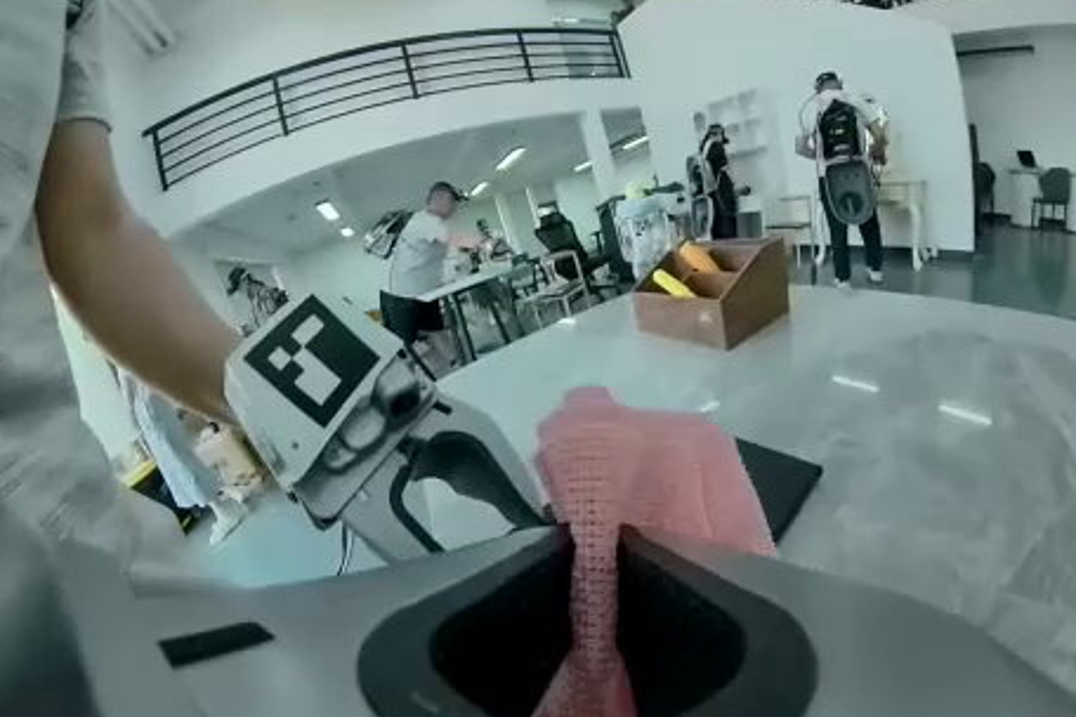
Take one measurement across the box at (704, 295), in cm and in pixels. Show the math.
Physical size ≈ 23.9 cm
Endpoints: (633, 299), (786, 291)
Size in the image = √((786 − 633)² + (299 − 291)²) = 153 px
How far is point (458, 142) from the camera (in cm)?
380.7
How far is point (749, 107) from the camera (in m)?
3.204
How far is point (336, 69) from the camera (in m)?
2.792
